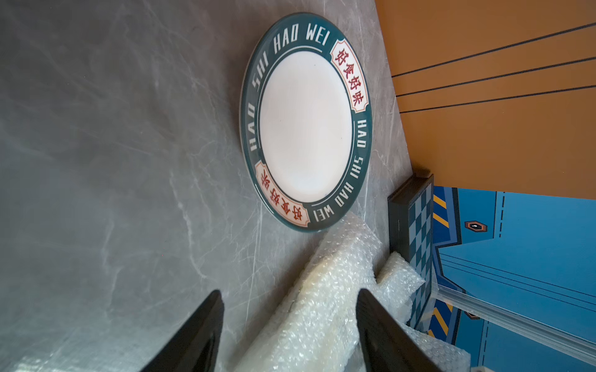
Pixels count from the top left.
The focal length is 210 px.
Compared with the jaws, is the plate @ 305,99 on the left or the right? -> right
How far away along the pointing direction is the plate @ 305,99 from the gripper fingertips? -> 17.2 cm
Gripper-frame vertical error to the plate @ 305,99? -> up by 6.2 cm
